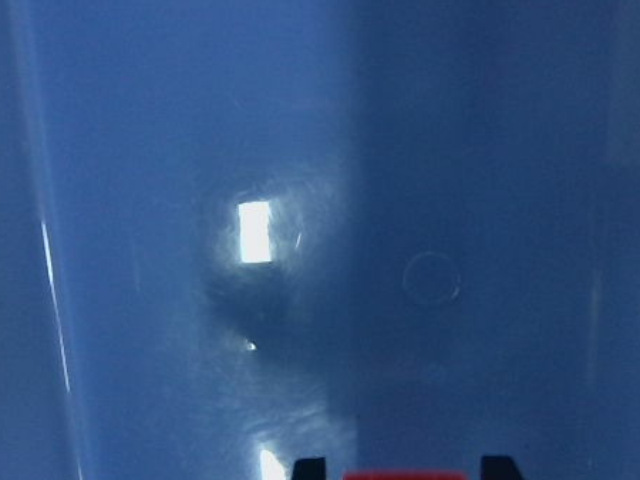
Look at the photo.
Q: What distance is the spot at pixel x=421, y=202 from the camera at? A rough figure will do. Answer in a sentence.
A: I'd say 7 inches.
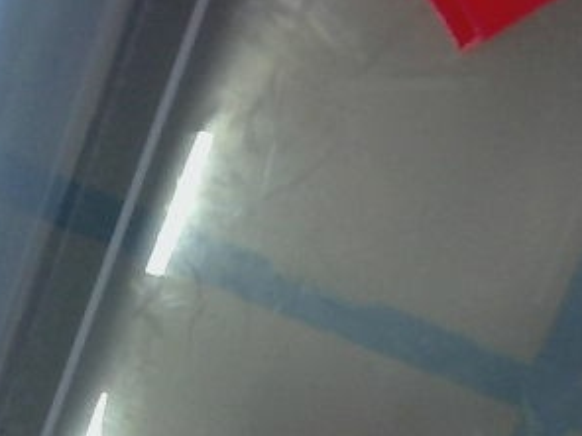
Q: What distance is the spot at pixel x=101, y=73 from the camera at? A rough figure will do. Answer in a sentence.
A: I'd say 7 inches.
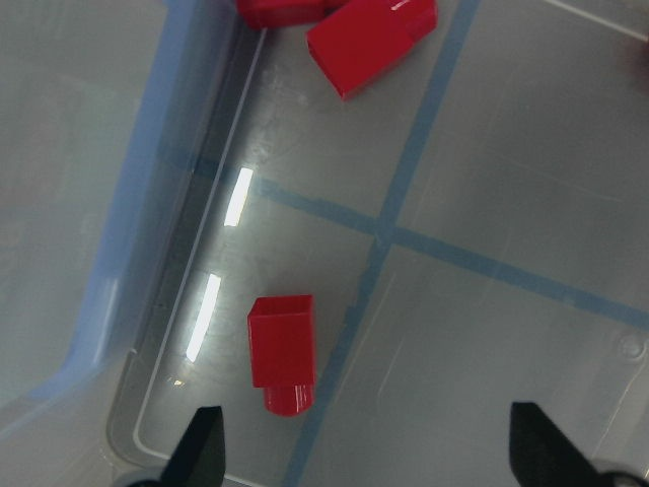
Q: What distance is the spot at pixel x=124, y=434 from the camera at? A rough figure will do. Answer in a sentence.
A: I'd say 11 inches.
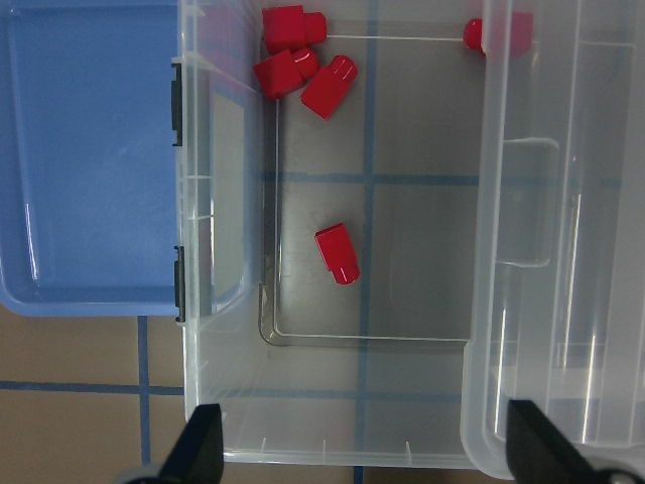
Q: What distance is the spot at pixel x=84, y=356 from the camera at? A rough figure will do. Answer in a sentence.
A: I'd say 20 inches.
